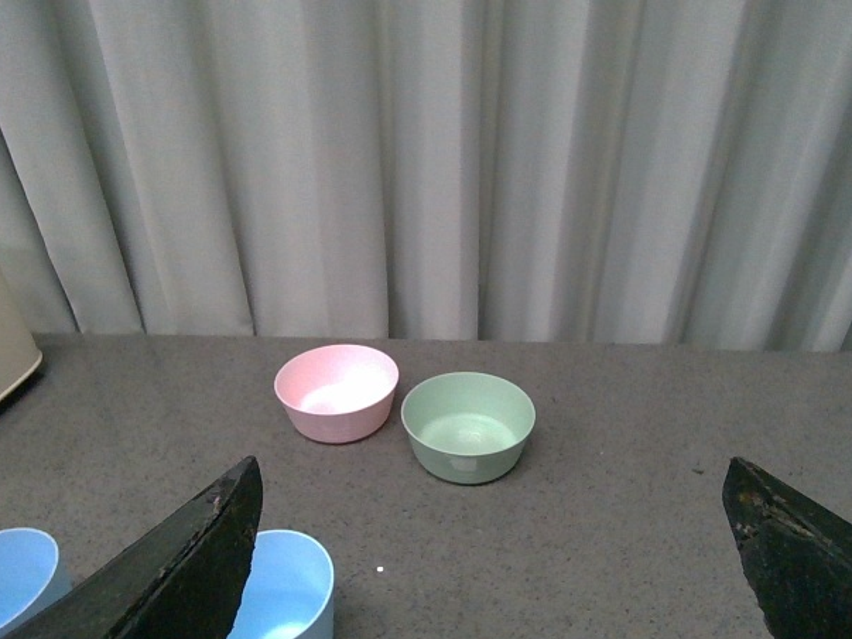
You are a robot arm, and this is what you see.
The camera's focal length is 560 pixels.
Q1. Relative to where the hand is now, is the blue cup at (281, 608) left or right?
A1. left

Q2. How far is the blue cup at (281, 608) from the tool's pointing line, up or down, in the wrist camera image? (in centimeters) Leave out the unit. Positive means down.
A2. 26

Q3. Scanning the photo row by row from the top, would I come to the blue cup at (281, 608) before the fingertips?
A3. no

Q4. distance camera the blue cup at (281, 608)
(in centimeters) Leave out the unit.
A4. 37

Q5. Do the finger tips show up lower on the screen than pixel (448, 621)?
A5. no

